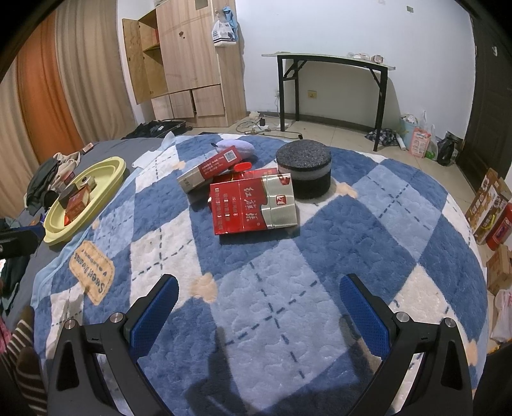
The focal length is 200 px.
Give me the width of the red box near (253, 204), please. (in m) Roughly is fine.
0.05 m
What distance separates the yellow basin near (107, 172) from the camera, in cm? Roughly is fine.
45 cm
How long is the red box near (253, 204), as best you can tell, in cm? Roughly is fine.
8 cm
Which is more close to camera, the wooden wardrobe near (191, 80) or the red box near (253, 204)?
the red box
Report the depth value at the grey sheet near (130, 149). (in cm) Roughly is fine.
60 cm
